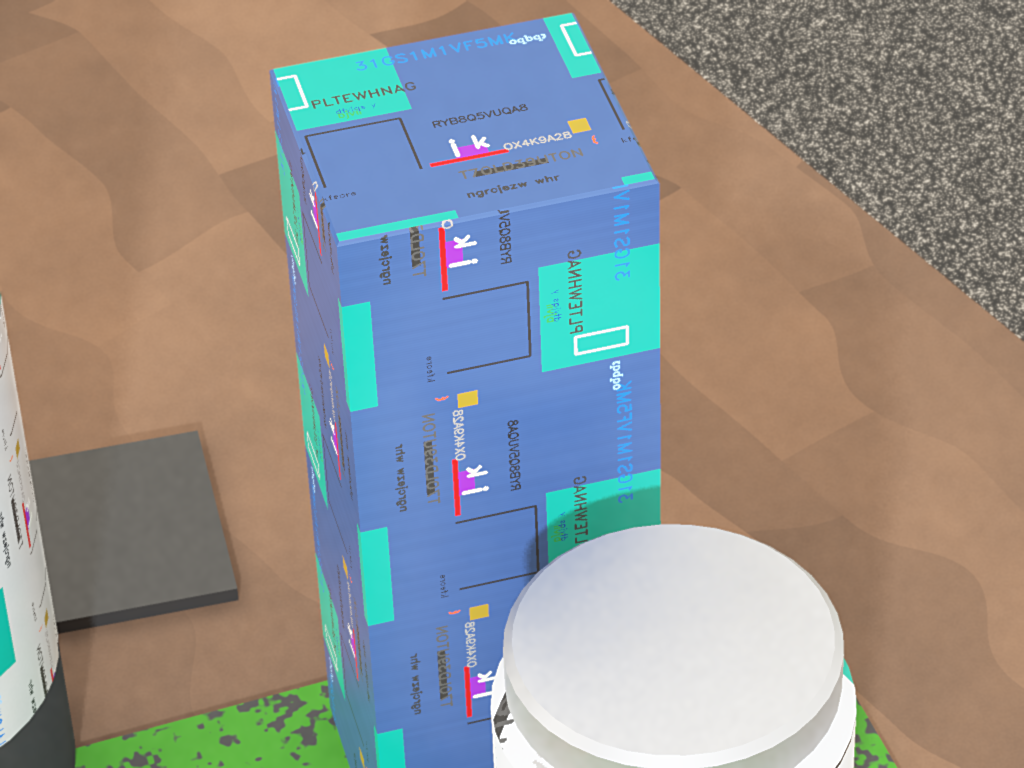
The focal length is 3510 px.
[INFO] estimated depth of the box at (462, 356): 0.78 m
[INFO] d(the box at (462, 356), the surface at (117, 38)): 0.43 m
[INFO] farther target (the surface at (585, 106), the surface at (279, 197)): the surface at (279, 197)
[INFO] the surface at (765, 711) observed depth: 0.75 m
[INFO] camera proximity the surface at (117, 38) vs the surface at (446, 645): the surface at (446, 645)
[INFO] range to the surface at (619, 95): 1.14 m
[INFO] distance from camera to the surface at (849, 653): 0.95 m
